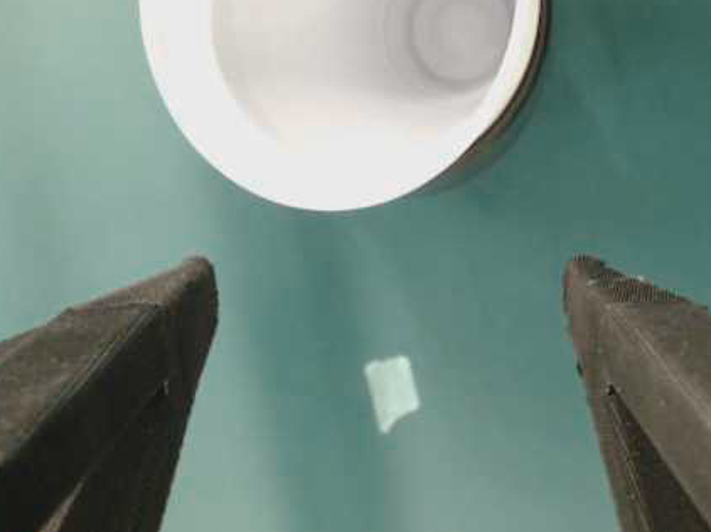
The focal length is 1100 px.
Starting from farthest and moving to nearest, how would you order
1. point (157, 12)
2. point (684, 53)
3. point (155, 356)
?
point (684, 53)
point (157, 12)
point (155, 356)

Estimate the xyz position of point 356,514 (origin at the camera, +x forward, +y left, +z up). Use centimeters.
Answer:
(30.0, 0.0, -6.9)

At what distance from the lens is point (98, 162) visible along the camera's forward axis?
0.310m

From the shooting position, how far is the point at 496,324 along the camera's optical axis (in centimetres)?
29.4

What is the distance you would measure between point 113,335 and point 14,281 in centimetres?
21.2

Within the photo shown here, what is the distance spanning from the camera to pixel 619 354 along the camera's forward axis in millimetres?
121

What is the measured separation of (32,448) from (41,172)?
0.235 m

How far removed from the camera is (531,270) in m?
0.292

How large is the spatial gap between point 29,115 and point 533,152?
0.141 metres

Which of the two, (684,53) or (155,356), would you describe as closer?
(155,356)

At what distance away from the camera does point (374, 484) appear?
0.300m

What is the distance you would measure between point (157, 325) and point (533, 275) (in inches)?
7.13

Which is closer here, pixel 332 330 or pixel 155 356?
pixel 155 356

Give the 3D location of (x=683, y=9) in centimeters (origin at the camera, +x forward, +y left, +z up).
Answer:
(28.5, -8.5, 6.7)

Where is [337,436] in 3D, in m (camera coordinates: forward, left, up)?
(0.301, 0.005, -0.047)

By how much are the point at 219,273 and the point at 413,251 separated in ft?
0.178

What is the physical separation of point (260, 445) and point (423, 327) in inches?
2.21

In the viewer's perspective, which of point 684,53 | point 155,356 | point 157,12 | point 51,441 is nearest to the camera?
point 51,441

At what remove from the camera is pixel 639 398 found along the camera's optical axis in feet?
0.373

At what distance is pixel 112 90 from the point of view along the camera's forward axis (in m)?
0.309

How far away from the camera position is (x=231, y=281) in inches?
12.00

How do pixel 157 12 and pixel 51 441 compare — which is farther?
pixel 157 12

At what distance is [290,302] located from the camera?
0.992 feet
